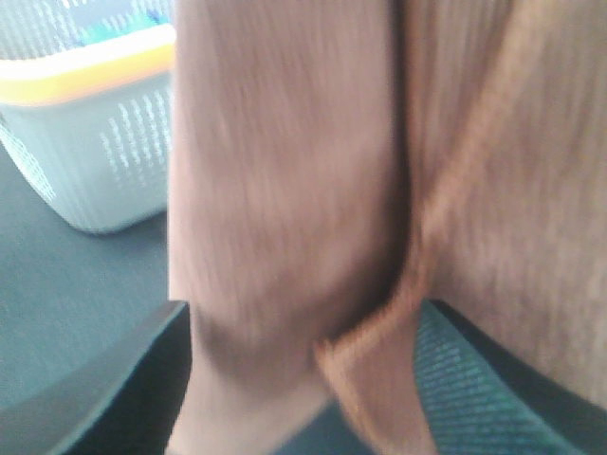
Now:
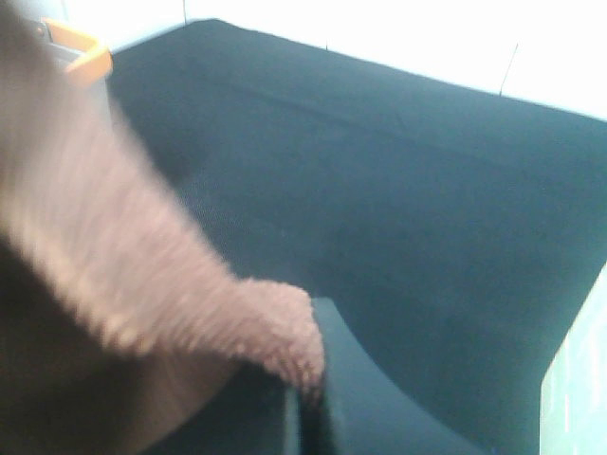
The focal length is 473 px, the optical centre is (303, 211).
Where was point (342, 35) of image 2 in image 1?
out of view
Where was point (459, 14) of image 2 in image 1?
out of view
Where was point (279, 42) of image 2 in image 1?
out of view
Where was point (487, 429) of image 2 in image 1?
out of view
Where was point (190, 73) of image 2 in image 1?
out of view
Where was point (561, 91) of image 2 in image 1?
out of view
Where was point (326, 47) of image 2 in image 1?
out of view
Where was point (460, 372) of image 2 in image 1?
out of view
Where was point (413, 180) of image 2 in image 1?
out of view
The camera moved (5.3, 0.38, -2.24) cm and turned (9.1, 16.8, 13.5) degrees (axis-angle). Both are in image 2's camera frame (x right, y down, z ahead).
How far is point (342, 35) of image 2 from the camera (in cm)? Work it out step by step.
Match in image 1: out of view, so can't triangulate
Depth ≈ 100.2 cm
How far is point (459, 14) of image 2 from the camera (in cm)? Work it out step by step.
Match in image 1: out of view, so can't triangulate
Depth ≈ 92.8 cm
